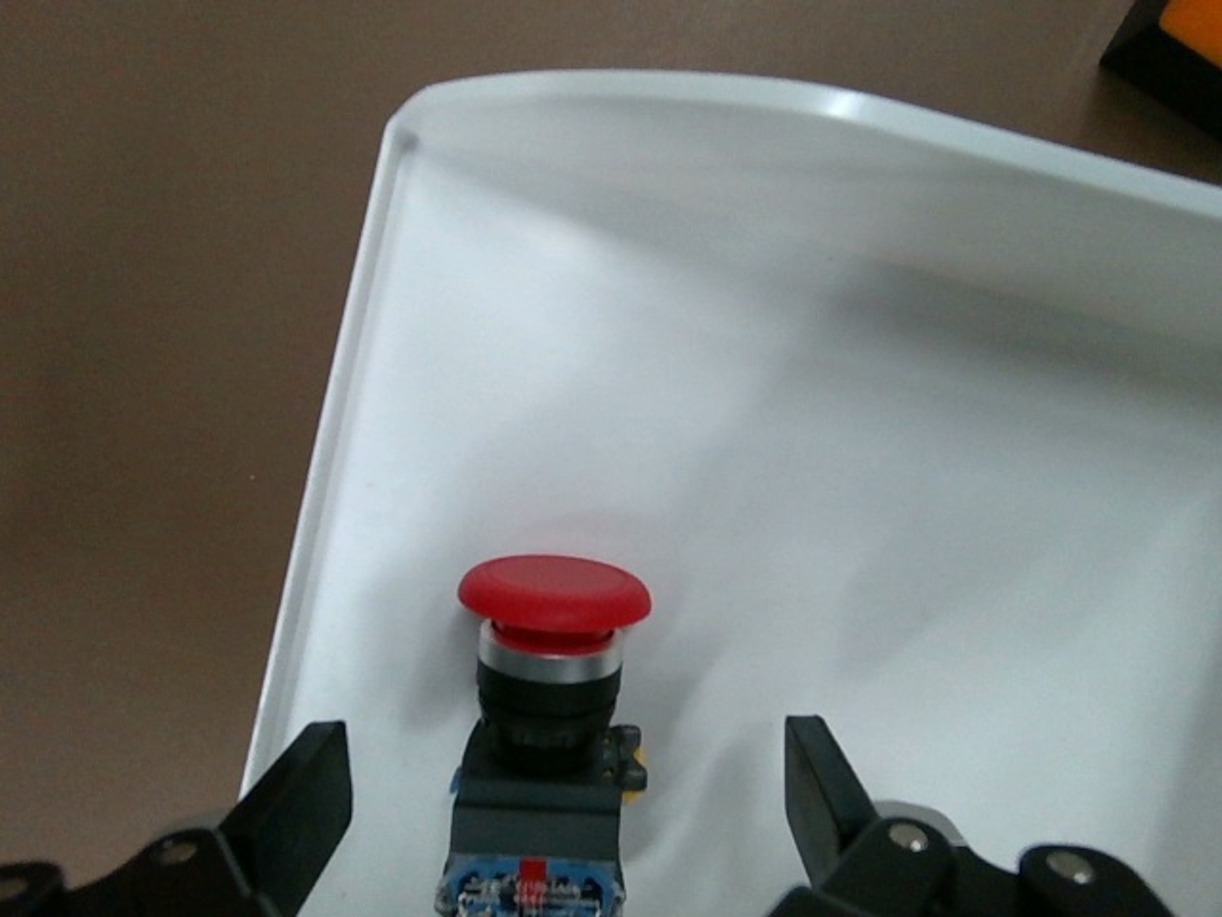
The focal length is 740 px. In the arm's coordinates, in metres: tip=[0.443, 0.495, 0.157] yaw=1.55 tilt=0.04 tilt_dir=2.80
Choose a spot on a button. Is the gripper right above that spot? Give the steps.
Button: at (548, 726)
Going straight down, the gripper lands at: (566, 730)
Offset right in the image ≈ -0.002 m
Offset up in the image ≈ 0.010 m
Image right, in the arm's axes = (cos(yaw), sin(yaw)) = (cos(1.55), sin(1.55)) = (0.021, 1.000)
Image up, in the arm's axes = (-sin(yaw), cos(yaw)) = (-1.000, 0.021)
Move = offset right × image right + offset up × image up = -0.002 × (0.021, 1.000) + 0.010 × (-1.000, 0.021) = (-0.010, -0.002) m
Goal = tip + move = (0.443, 0.495) + (-0.010, -0.002) = (0.433, 0.493) m
Distance to move = √((-0.010)² + (-0.002)²) = 0.010 m
Lined up (within 0.02 m)? 0.010 < 0.02, so yes
